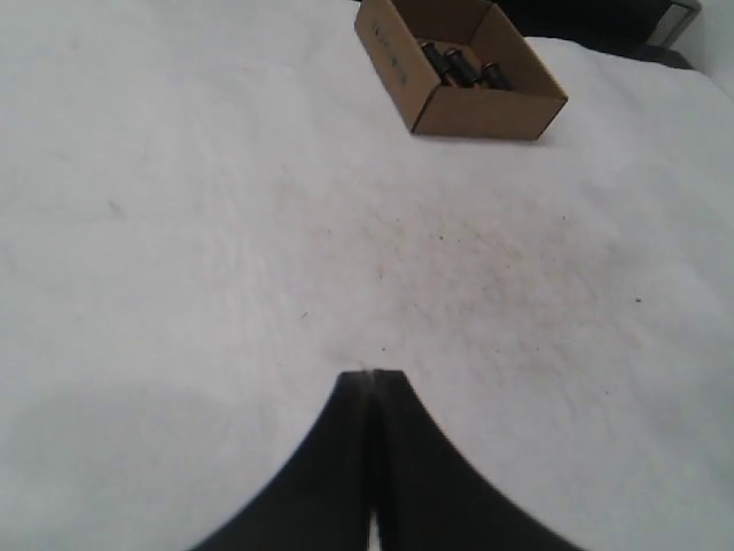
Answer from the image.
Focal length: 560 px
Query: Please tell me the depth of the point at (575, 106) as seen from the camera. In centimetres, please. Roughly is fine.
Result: Somewhere near 65cm.
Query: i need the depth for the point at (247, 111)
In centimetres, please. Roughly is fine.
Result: About 42cm from the camera.
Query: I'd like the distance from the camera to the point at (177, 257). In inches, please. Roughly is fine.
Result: Around 13in.
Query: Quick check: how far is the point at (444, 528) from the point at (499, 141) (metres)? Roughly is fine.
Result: Just about 0.51m.
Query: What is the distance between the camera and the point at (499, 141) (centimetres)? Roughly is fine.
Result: Roughly 54cm from the viewpoint.
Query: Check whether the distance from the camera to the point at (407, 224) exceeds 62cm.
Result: No
